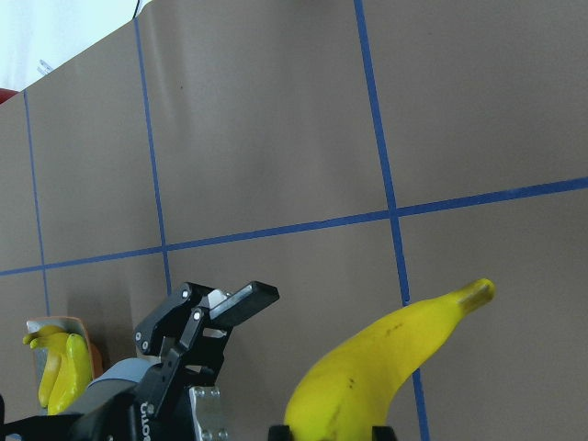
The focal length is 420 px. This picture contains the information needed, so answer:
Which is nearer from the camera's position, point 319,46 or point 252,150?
point 319,46

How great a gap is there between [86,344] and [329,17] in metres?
0.664

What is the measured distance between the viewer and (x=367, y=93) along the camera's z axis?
50.0 centimetres

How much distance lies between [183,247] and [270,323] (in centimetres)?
19.9

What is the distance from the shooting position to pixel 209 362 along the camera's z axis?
252 millimetres

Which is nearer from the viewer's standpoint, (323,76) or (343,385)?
(343,385)

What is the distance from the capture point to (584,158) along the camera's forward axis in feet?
1.267

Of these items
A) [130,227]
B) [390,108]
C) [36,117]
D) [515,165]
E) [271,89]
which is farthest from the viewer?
[36,117]

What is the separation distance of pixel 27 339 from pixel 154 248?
28.6 centimetres

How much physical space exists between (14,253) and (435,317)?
41.96 inches

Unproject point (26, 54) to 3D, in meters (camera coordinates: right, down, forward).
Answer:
(-0.727, -0.446, 1.143)

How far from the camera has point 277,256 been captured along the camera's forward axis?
1.905 feet

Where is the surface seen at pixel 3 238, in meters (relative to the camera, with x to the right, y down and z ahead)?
(-0.712, 0.048, 1.033)

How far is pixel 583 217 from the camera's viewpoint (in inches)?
15.28

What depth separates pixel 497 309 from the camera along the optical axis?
431 mm

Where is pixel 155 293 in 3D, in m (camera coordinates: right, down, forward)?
(-0.237, 0.128, 0.725)

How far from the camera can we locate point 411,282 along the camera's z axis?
48.0 centimetres

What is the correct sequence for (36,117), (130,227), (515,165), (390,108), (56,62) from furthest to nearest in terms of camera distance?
(56,62) → (36,117) → (130,227) → (390,108) → (515,165)

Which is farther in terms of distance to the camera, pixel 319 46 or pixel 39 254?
pixel 39 254

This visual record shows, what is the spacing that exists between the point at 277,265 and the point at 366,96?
0.247 meters

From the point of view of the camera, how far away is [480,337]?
0.442 meters

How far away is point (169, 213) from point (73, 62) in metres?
0.402

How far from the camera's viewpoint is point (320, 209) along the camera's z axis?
0.541 m
